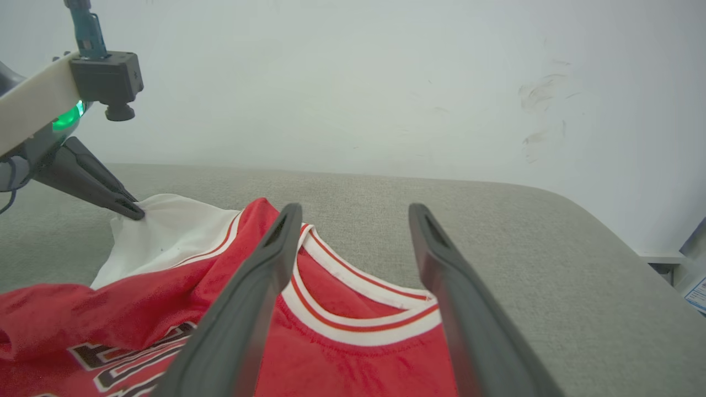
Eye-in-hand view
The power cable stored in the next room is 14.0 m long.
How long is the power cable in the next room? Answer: The power cable in the next room is 14.0 m long.
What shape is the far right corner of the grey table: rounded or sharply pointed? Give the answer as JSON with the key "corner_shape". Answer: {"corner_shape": "rounded"}
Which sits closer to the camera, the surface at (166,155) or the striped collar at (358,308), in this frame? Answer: the striped collar at (358,308)
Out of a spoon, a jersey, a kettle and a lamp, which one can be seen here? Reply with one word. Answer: Jersey
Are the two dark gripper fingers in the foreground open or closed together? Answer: Open, with a gap between them
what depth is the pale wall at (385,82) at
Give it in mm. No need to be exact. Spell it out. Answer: five hundred twenty millimetres
